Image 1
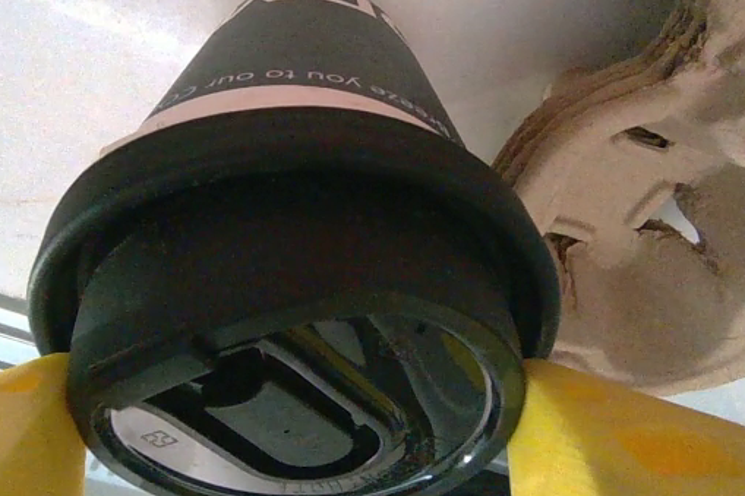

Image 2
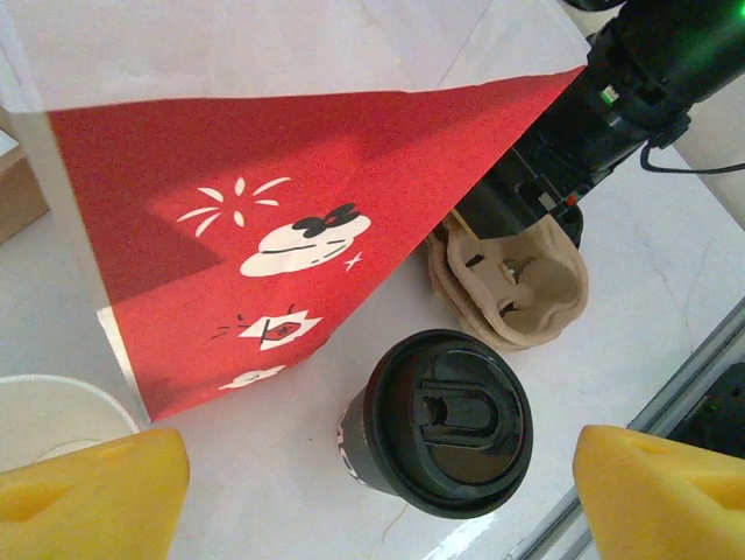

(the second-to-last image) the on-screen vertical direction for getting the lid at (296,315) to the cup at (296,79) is up
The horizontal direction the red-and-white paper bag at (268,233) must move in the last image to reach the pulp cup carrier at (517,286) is right.
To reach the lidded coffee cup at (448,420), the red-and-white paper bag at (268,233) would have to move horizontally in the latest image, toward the right.
